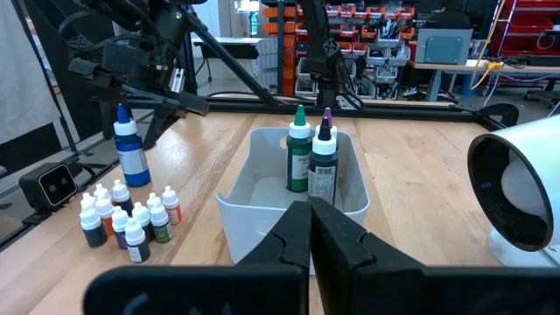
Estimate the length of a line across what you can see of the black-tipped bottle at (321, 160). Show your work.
True size ≈ 3.2 cm
Edges: (309, 160), (337, 161)
Size in the image = √((337 - 309)² + (161 - 160)²) = 28 px
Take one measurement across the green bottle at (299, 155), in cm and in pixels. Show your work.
True size ≈ 11.9 cm
Edges: (299, 105), (299, 192)
Size in the image = 192 - 105 = 87 px
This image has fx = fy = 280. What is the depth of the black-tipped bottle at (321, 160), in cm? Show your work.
Depth = focal length × true size / size in the image = 280 × 3.2 / 28 = 32.0 cm
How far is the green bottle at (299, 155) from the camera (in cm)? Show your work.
Depth = focal length × true size / size in the image = 280 × 11.9 / 87 = 38.3 cm
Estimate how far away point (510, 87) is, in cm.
368.9
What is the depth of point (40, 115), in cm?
214.2
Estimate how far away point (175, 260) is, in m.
0.292
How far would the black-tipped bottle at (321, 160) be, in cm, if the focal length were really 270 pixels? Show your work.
Depth = focal length × true size / size in the image = 270 × 3.2 / 28 = 30.9 cm
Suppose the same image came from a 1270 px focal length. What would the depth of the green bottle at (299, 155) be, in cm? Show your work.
Depth = focal length × true size / size in the image = 1270 × 11.9 / 87 = 173.7 cm
